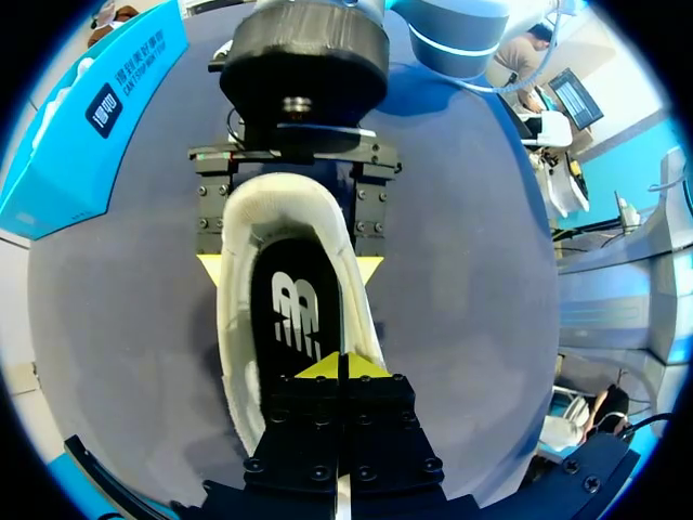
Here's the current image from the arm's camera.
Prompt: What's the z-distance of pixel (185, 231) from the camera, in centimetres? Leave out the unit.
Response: 16.9

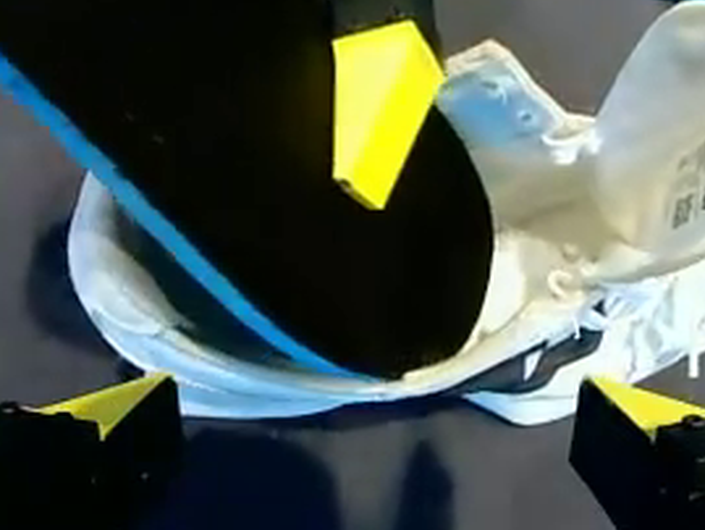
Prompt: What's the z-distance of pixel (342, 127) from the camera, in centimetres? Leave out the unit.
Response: 11.9

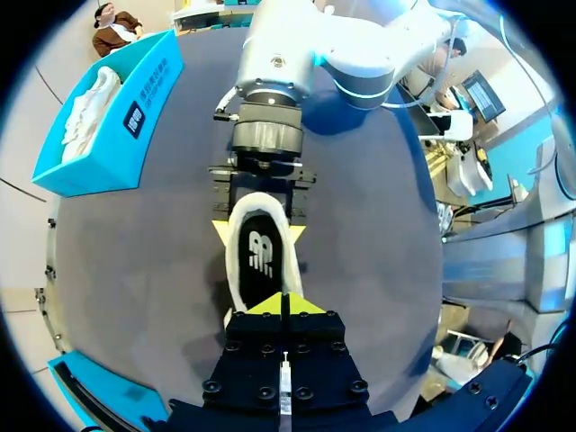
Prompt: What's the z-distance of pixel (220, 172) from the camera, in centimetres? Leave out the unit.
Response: 21.6

